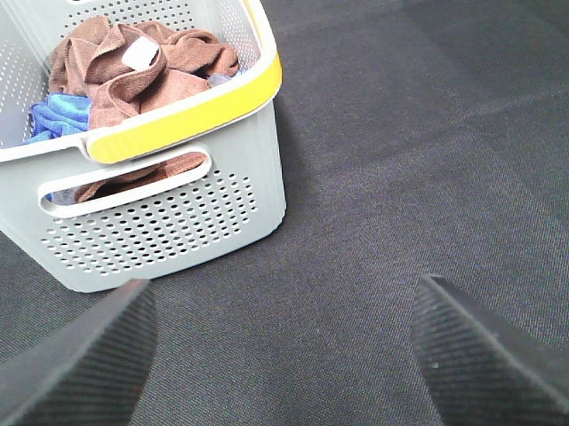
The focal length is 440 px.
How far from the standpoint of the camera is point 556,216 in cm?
41.9

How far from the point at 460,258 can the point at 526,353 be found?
34.5 cm

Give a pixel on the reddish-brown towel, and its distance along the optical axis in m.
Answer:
[132,67], 0.451 m

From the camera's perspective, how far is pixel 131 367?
0.338 ft

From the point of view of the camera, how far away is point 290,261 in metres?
0.422

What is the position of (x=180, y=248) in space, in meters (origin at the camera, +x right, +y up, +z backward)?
(-0.093, -0.049, -0.397)

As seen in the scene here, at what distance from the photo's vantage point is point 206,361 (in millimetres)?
369

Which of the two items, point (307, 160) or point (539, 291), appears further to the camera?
point (307, 160)

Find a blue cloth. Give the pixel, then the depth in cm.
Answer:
[58,116], 47.5 cm

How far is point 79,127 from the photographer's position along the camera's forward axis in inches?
18.43

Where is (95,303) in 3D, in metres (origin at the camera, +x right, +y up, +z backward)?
(-0.177, -0.104, -0.418)

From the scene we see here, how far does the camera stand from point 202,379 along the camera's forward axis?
0.360 m

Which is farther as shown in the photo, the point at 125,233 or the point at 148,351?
the point at 125,233

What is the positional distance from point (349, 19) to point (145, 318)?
676 millimetres

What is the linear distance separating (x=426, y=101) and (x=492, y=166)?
125 mm

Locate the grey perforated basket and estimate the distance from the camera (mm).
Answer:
(169, 221), 367 mm

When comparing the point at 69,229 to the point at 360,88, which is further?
the point at 360,88

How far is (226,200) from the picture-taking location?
0.373 metres

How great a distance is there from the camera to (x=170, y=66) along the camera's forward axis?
0.541m

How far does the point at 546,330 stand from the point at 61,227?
15.28 inches
